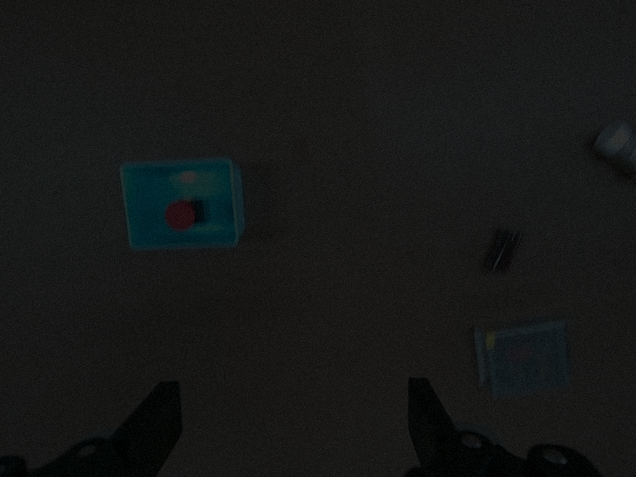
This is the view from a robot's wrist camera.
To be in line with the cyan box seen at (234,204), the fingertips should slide 4 in to the left.
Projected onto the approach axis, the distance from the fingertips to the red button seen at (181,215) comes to 13 in.
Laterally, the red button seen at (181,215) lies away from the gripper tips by 7 in to the left.
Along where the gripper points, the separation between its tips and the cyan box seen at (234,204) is 13 in.
